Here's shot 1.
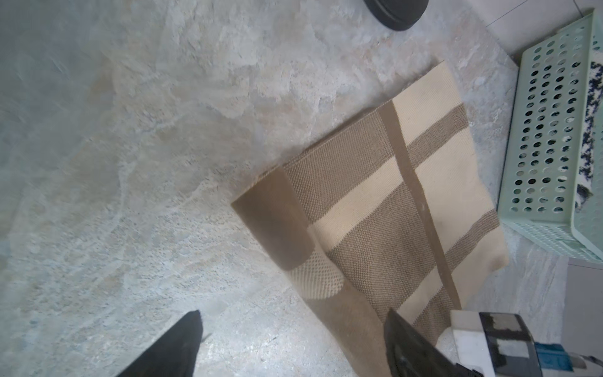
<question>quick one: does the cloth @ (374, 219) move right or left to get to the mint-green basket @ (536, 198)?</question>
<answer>Right.</answer>
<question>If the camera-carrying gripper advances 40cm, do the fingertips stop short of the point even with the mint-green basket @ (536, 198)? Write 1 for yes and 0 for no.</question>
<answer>0</answer>
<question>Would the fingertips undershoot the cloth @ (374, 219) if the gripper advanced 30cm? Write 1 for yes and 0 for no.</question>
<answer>0</answer>
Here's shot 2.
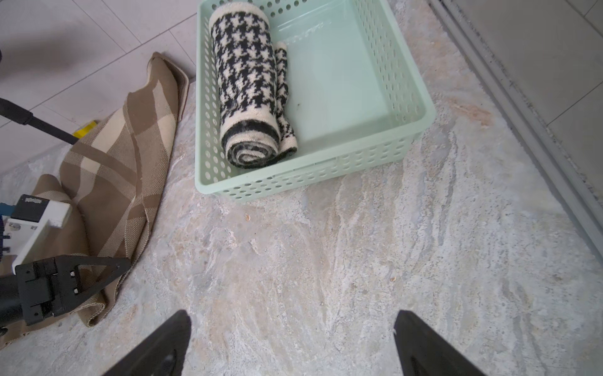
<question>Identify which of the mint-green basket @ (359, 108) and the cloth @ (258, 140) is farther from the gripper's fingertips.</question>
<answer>The mint-green basket.</answer>
